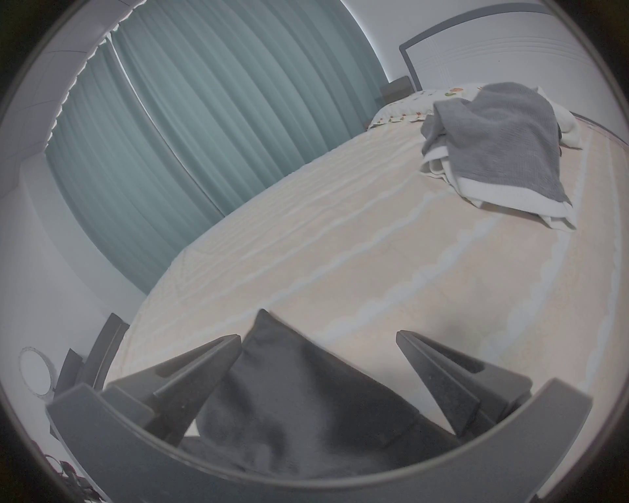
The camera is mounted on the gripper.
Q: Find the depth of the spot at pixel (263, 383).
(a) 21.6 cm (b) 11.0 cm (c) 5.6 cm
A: b
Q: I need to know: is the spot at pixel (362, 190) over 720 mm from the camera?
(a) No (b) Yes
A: a
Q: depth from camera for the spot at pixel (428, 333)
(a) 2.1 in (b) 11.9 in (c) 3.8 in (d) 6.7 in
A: c
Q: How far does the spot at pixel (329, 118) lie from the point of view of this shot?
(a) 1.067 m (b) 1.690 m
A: a
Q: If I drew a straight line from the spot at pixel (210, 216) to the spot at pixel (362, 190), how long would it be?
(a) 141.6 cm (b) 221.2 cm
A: a
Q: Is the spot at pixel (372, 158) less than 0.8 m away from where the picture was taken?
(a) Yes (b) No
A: a
